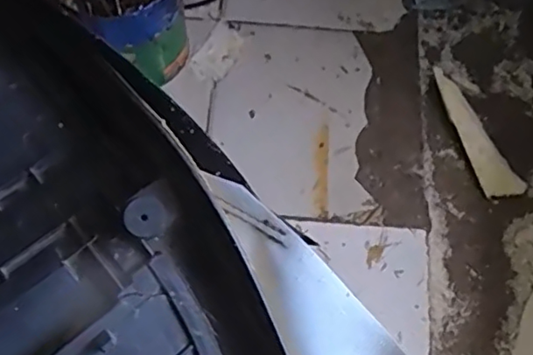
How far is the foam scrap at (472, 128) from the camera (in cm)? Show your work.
Opposite edges: (432, 68), (521, 194)
Physical size ≈ 21.4 cm
Size in pixels = √((521 - 432)² + (194 - 68)²) = 154 px
Focal length ≈ 590 px
Depth = focal length × physical size / size in pixels = 590 × 21.4 / 154 = 82.0 cm
